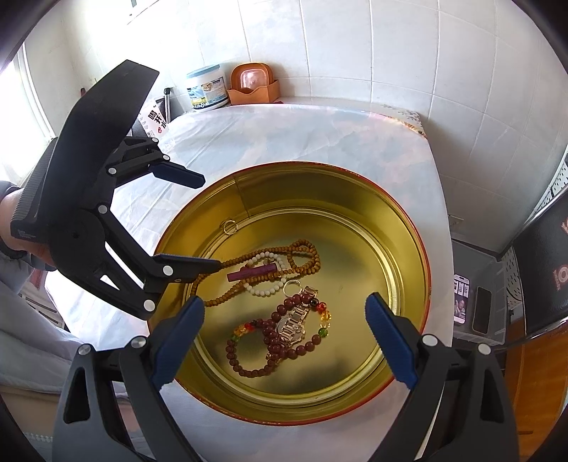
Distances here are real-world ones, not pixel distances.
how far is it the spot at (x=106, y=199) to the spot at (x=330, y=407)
25.5 centimetres
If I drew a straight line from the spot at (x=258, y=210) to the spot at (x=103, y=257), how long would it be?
23.8 centimetres
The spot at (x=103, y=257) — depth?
9.0 centimetres
